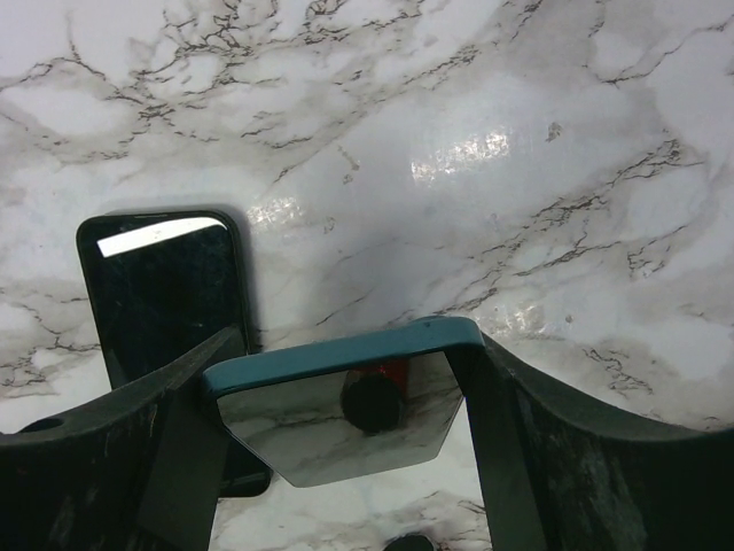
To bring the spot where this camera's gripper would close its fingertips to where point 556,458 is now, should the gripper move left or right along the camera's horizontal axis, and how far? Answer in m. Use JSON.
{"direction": "right", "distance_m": 0.036}

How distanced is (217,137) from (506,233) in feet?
0.433

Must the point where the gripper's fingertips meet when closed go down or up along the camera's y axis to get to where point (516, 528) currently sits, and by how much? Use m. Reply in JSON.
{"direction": "down", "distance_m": 0.032}

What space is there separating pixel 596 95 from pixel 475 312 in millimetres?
105

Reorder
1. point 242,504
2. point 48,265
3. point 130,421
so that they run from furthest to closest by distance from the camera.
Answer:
point 242,504 > point 48,265 > point 130,421

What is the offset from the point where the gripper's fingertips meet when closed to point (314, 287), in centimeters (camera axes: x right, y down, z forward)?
(-1.9, -1.5, 5.8)

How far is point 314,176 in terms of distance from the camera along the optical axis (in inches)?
7.66

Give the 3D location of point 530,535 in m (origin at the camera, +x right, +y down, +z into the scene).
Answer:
(0.030, 0.048, 0.083)

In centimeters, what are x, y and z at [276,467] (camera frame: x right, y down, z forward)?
(-3.6, 7.3, 17.3)

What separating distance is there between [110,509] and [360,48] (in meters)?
0.174

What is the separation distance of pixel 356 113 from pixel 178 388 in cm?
13.4

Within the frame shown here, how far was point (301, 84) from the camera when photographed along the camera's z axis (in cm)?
18.5

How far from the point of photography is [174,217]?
0.628ft

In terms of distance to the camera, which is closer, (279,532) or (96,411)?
(96,411)

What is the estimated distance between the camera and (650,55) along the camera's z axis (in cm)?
18.0

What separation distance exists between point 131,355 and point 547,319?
0.643ft

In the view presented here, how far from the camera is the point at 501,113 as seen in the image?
187 mm

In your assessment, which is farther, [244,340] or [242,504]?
[242,504]

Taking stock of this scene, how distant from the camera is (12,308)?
21.2cm

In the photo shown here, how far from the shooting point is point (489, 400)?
11.0cm

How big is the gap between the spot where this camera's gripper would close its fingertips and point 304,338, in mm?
70

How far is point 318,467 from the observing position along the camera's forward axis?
0.184 meters

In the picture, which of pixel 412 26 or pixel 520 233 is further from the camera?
pixel 520 233

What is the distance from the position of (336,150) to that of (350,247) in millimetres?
42

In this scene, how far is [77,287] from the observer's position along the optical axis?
0.687ft

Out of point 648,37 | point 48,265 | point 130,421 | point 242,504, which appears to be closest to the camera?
point 130,421

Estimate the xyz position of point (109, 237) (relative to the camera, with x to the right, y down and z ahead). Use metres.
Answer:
(-0.114, -0.018, 0.195)
